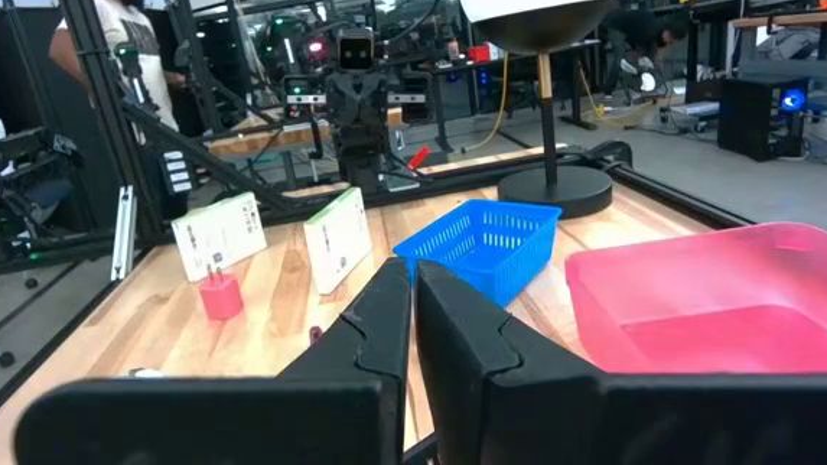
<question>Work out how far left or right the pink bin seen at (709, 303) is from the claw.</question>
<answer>right 26.0 cm</answer>
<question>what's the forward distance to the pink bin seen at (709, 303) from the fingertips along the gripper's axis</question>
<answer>approximately 22.9 cm</answer>
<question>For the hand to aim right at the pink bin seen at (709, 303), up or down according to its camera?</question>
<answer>down</answer>
